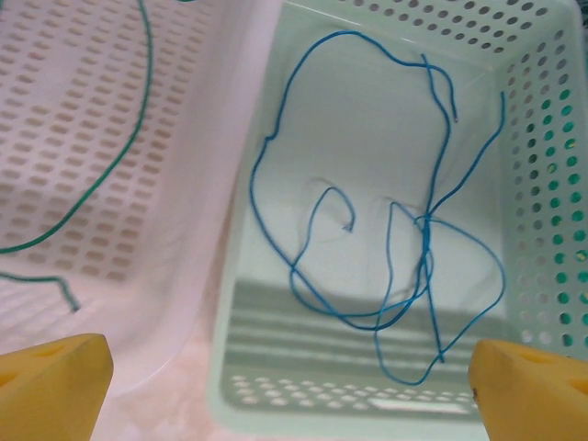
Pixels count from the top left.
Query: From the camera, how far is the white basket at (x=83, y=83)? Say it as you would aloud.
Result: Twenty-five centimetres.
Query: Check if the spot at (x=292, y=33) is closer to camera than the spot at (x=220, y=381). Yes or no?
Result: No.
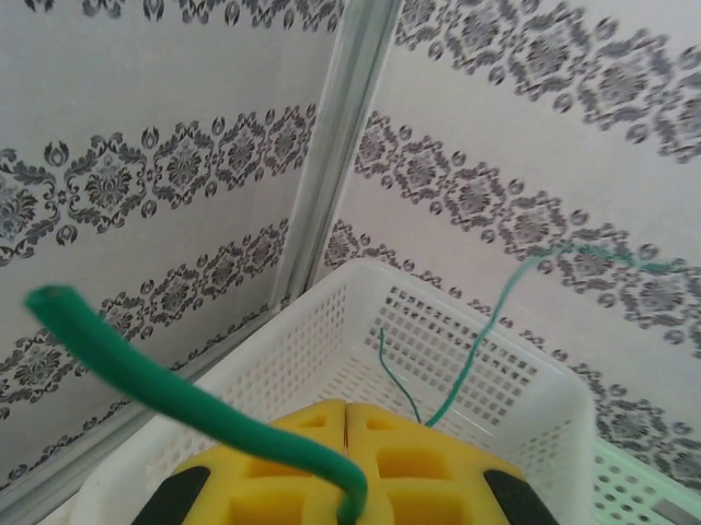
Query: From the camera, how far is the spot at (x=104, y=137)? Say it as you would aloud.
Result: Twenty-five centimetres.
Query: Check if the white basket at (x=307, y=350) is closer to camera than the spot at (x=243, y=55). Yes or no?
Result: No.
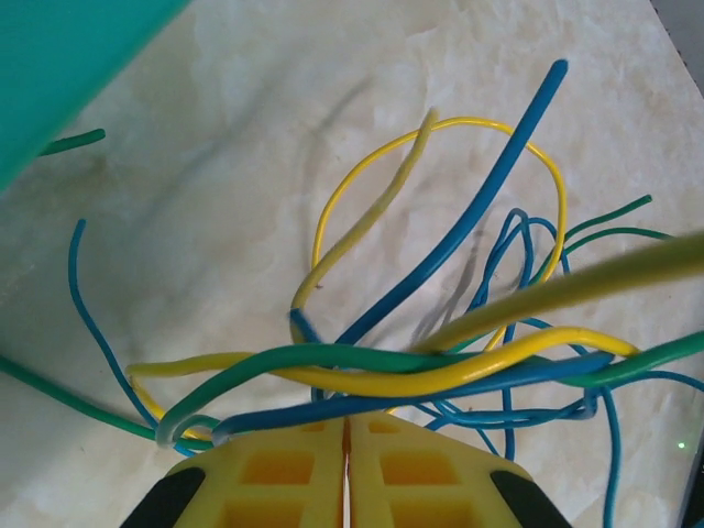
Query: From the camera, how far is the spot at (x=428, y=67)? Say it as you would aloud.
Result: Twenty-one centimetres.
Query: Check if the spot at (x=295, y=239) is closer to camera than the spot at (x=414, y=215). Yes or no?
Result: Yes.
